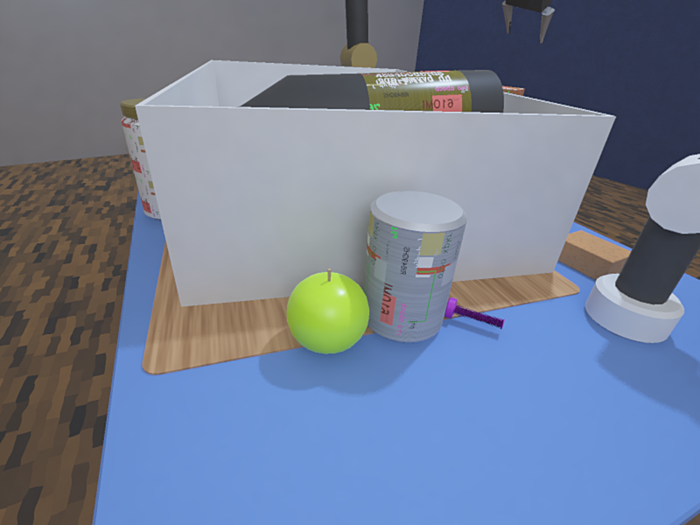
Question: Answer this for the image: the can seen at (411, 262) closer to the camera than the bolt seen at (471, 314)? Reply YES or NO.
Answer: YES

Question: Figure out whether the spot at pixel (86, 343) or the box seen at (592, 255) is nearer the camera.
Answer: The box seen at (592, 255)

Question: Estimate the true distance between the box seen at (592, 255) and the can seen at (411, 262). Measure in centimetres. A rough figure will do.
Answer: 27 centimetres

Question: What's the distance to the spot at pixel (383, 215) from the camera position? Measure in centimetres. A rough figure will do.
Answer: 26 centimetres

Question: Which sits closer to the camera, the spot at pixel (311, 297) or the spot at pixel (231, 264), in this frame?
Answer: The spot at pixel (311, 297)

